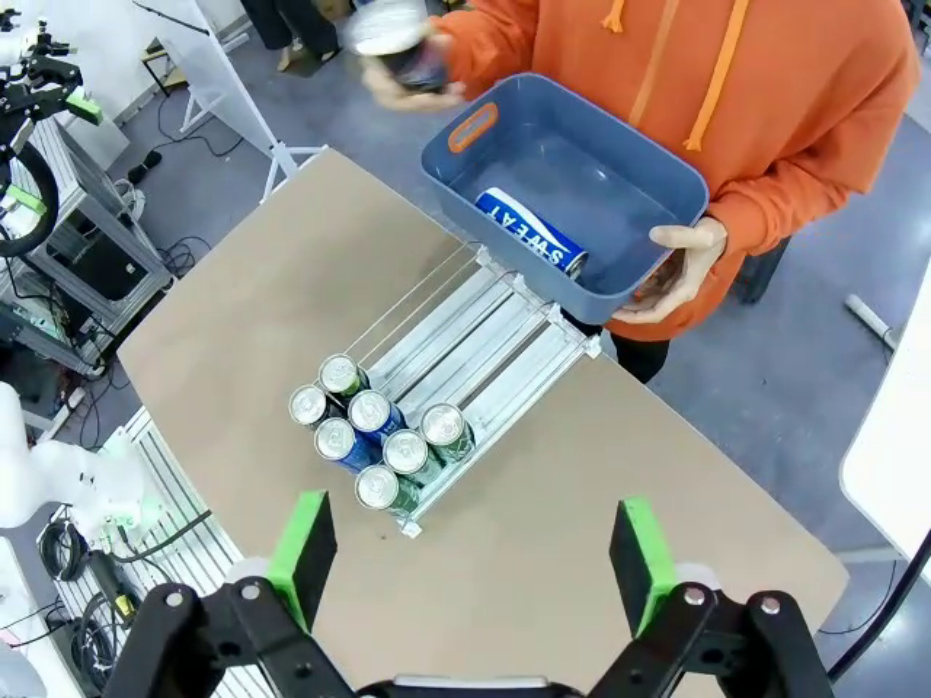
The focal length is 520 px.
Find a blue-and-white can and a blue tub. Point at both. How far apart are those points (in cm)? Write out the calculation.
Blue-and-white can: at (376, 415), depth ~ 60.9 cm
Blue tub: at (531, 138), depth ~ 62.5 cm
Offset in the image plane ~ 39.7 cm
Depth offset = 62.5 - 60.9 = 1.6 cm
Distance = sqrt(offset in the image plane**2 + depth offset**2) = sqrt(39.7**2 + 1.6**2) = 39.7 cm
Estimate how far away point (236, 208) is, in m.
2.087
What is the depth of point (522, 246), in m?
0.510
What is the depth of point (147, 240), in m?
1.993
